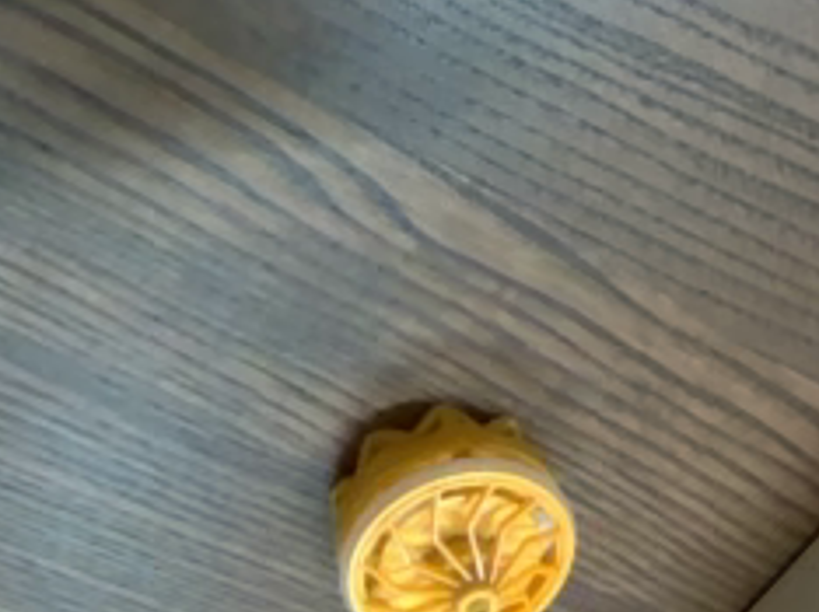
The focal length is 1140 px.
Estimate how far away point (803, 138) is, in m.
0.242
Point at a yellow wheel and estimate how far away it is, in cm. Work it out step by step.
Pixel: (460, 543)
Endpoints: (334, 529), (575, 529)
Size in pixels = 575 - 334 = 241 px
True size ~ 5.2 cm
Depth = focal length * true size / size in pixels = 1140 * 5.2 / 241 = 24.6 cm
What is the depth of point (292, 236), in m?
0.229
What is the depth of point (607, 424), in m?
0.264
